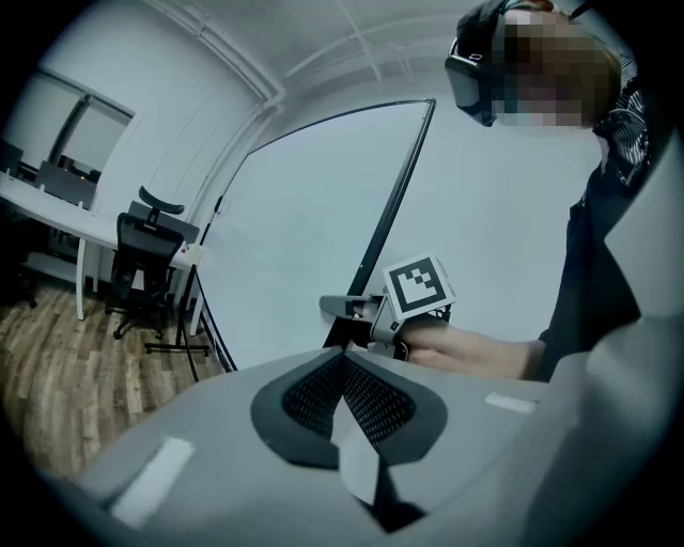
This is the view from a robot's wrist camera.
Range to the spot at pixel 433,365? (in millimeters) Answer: 147 mm
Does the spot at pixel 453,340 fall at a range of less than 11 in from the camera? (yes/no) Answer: yes
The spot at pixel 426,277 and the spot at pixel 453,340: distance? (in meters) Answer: 0.074 m
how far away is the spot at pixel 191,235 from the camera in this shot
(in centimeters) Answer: 131.8 cm
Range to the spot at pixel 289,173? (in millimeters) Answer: 549 mm
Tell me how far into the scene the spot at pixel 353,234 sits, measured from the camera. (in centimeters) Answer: 35.3 cm
